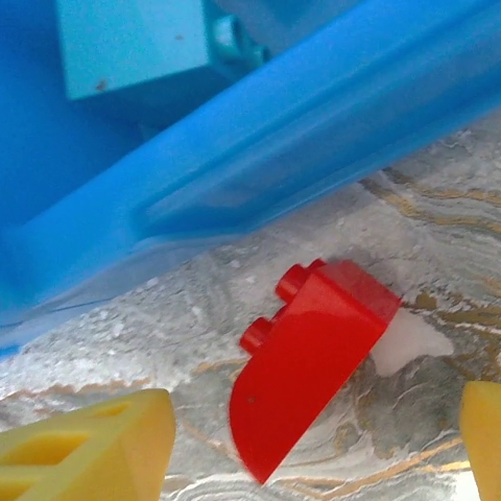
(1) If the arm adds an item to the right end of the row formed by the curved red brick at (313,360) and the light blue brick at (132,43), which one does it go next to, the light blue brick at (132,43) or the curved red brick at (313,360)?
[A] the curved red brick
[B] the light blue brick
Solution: A
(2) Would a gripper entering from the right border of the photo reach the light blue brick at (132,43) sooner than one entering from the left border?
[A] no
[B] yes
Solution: A
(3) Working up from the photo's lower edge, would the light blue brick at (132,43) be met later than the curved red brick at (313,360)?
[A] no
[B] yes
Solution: B
